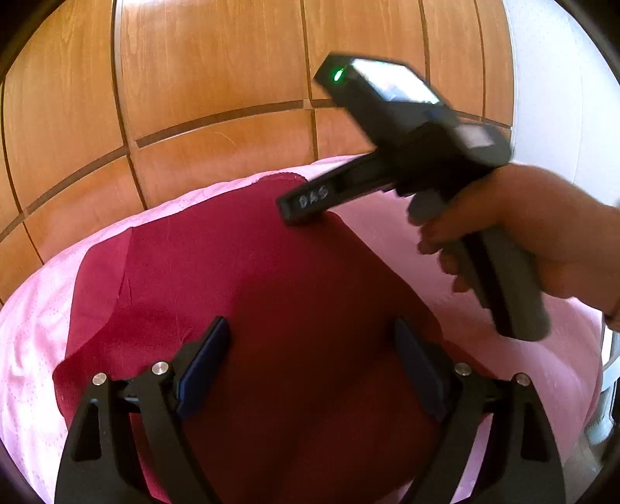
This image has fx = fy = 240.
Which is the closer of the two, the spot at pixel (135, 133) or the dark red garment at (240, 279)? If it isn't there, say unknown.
dark red garment at (240, 279)
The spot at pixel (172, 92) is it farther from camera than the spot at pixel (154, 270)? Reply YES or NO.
YES
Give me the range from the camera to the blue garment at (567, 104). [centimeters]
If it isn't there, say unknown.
unknown
